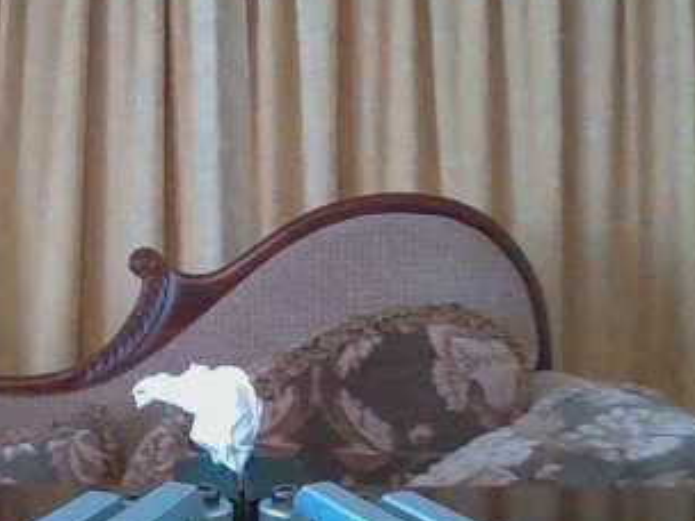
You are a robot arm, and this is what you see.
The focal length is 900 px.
Depth comparison of pixel (126, 458) and pixel (556, 58): the farther is pixel (556, 58).
Measured from the camera, pixel (405, 133) is eight feet away.
The distance between the lens and pixel (138, 142) is eight feet.
Going straight from pixel (126, 458) to pixel (138, 142) covers three feet.
From where the picture was taken, pixel (611, 3) is about eight feet away.
The vector from pixel (248, 37) to pixel (556, 58) has a length of three feet.
From where the picture was taken, pixel (248, 37) is about eight feet away.
